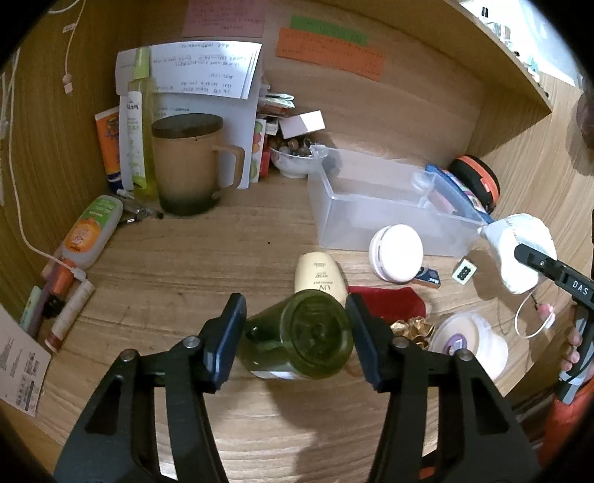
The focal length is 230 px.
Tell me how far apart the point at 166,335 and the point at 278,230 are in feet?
0.585

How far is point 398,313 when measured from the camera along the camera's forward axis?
7.67 inches

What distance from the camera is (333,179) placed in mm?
374

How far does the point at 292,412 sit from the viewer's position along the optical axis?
0.130 meters

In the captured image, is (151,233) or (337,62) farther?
(337,62)

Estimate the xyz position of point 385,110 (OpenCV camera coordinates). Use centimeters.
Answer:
(18.5, -26.6, 38.7)

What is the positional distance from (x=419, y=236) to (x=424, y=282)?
57mm

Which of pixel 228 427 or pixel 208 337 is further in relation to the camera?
pixel 228 427

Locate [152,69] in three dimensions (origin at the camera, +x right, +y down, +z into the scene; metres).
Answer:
(-0.190, -0.225, 0.189)

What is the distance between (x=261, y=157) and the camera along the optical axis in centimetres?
33.1

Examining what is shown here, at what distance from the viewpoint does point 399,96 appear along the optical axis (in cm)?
36.5

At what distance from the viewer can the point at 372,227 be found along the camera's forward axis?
241 mm

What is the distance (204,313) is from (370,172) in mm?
325

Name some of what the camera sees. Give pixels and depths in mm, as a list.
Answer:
- brown lidded mug [189, 163]: 231 mm
- dark green bottle [297, 334]: 86 mm
- bin [378, 207]: 220 mm
- pink round jar [397, 256]: 210 mm
- red cloth [386, 303]: 204 mm
- cream UV tube [319, 273]: 192 mm

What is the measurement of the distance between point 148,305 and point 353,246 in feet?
0.751

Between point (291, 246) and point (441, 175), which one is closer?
point (291, 246)

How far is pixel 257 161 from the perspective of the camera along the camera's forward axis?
1.096ft

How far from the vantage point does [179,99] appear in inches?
9.70
